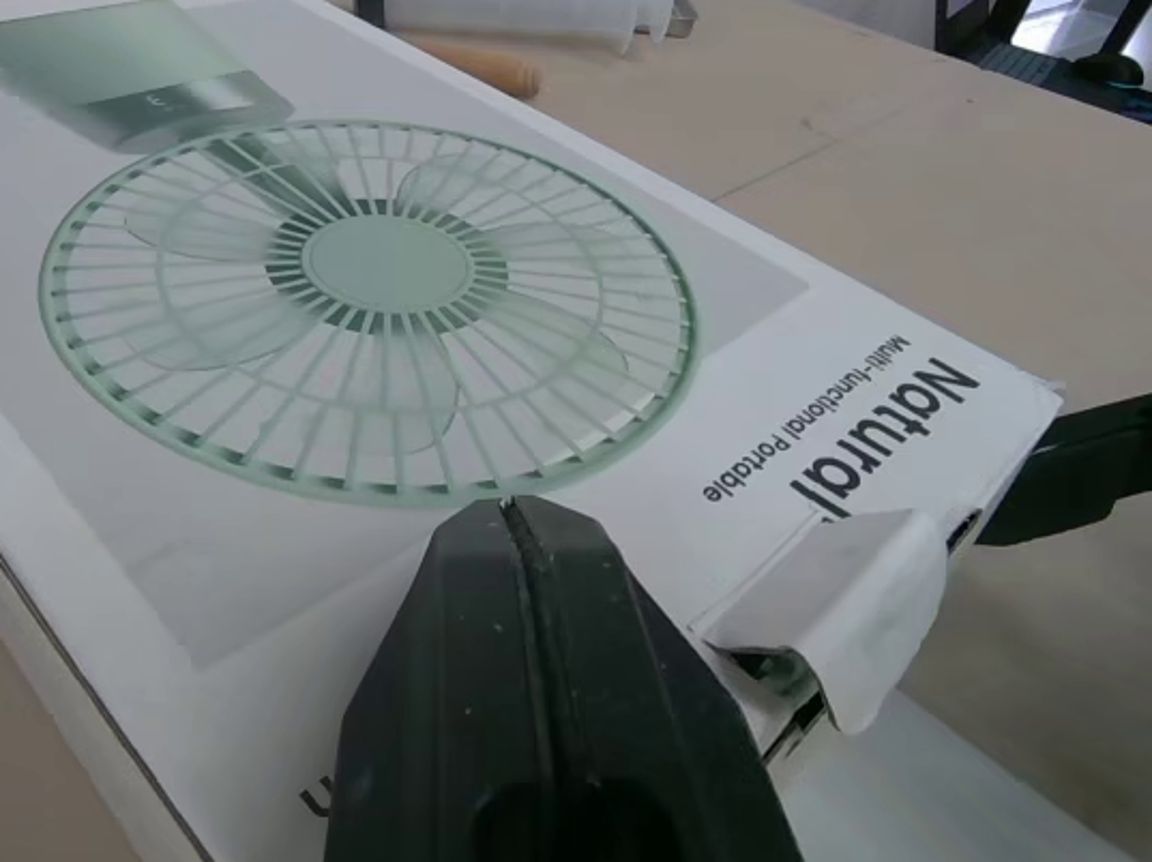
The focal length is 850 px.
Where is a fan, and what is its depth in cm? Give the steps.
Location: (352, 311)
Endpoints: (43, 314), (693, 314)
Size in pixels = 693 − 43 = 650 px
Real size ≈ 10.4 cm
Depth = focal length × real size / size in pixels = 850 × 10.4 / 650 = 13.6 cm
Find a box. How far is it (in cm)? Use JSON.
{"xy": [211, 290], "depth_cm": 13.4}
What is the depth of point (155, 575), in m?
0.100
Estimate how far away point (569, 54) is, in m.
0.468
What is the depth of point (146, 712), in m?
0.089
